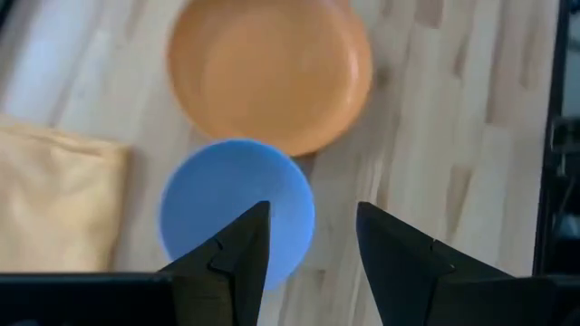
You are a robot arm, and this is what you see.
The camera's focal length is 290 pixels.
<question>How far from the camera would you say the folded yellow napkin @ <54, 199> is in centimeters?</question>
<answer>31.6 centimeters.</answer>
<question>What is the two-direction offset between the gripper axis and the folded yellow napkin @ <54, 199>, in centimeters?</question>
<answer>Left by 26.9 centimeters, down by 8.7 centimeters.</answer>
